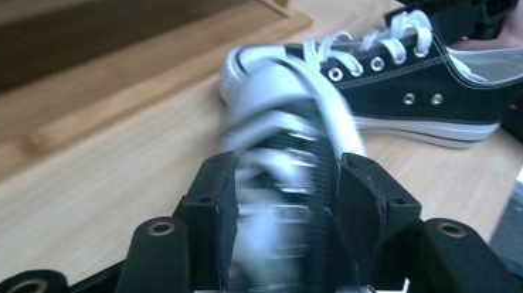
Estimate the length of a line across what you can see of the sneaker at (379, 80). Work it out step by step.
Real size: about 8.9 cm
Edge pixels: (368, 131), (393, 18)
Size in pixels = sqrt((393 - 368)^2 + (131 - 18)^2) = 116 px
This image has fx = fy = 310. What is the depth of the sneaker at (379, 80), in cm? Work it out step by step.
Distance = focal length * real size / size in pixels = 310 * 8.9 / 116 = 23.8 cm
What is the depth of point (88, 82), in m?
0.260
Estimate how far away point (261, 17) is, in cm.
35.7
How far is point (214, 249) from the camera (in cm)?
7.8
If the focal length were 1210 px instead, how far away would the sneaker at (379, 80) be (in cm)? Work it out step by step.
Distance = focal length * real size / size in pixels = 1210 * 8.9 / 116 = 92.8 cm
